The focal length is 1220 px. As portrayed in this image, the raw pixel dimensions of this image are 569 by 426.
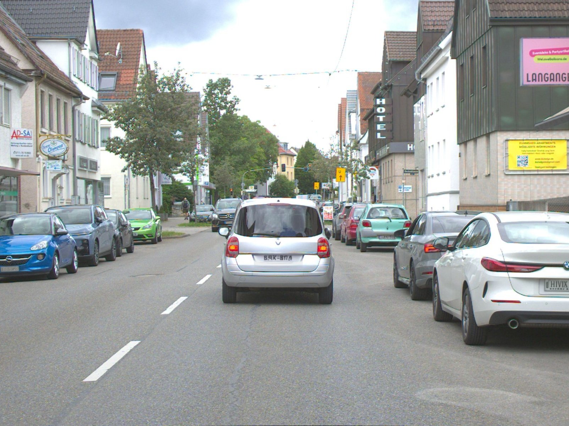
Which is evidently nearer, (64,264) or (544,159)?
(64,264)

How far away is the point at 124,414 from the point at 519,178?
97.4 ft

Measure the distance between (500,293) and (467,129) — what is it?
36481 millimetres

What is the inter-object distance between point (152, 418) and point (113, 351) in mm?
4167

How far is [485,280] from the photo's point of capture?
1260 centimetres

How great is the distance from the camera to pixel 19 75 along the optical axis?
39.8 meters

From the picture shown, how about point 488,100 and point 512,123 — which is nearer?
point 512,123

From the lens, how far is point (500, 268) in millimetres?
12279

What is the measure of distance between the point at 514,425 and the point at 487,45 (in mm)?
33337

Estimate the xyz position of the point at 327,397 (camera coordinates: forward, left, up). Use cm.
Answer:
(963, -34, -145)

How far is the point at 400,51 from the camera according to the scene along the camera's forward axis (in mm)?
76099

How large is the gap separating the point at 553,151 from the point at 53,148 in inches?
758

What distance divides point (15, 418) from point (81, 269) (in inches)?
793

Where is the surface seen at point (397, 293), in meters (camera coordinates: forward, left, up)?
(20.49, -1.90, -1.35)

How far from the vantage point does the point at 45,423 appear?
854 centimetres

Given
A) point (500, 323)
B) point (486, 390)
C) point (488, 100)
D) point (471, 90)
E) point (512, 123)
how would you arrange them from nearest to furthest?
point (486, 390), point (500, 323), point (512, 123), point (488, 100), point (471, 90)

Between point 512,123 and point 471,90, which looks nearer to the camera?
point 512,123

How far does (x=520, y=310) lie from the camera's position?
39.7ft

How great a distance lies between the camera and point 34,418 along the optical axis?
8.74 meters

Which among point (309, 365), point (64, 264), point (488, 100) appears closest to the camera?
point (309, 365)

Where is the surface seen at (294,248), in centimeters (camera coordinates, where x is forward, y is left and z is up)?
(1715, -14, -50)

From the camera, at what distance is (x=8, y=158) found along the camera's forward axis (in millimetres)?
39355

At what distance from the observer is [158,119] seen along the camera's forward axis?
55.2 metres
